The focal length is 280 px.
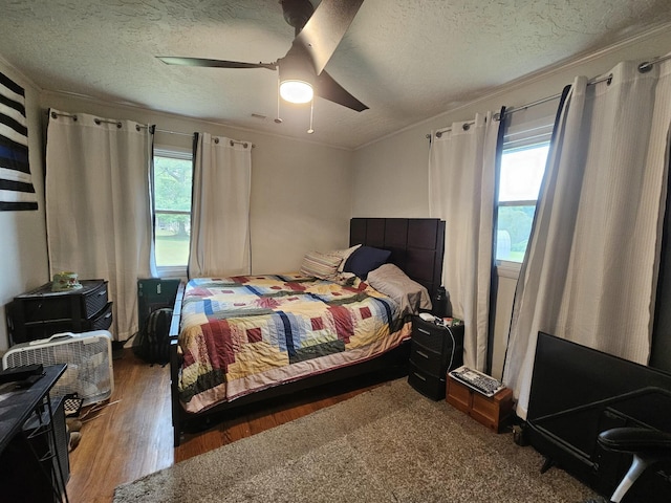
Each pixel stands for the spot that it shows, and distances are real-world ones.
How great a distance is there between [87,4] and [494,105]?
2.72 metres

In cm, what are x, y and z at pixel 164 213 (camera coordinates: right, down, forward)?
(-192, -43, 309)

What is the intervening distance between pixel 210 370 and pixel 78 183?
234 cm

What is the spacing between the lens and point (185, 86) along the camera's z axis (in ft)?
7.56

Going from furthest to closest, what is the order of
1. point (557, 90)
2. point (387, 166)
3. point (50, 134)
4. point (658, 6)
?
point (387, 166) → point (50, 134) → point (557, 90) → point (658, 6)

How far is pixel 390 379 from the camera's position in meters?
2.48

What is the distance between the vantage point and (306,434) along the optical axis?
179 centimetres

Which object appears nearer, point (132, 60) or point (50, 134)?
point (132, 60)

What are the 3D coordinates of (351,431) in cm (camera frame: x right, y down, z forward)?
(11, 119, 183)

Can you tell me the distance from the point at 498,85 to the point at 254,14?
5.94 ft

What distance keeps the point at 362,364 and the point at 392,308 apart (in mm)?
534

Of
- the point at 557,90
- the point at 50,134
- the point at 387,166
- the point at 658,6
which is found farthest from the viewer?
the point at 387,166

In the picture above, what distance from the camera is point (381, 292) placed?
2674 millimetres

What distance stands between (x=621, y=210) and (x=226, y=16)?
239 centimetres

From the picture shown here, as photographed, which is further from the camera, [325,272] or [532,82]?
[325,272]

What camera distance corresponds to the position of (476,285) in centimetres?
227

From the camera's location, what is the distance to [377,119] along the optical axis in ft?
9.60

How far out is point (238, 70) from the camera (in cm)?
202

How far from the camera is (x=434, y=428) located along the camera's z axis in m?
1.88

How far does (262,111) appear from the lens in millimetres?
2801

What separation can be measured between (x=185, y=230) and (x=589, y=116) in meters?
3.68

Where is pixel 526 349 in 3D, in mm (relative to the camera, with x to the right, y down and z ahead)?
(1308, 670, 1886)

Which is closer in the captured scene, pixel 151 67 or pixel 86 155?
pixel 151 67
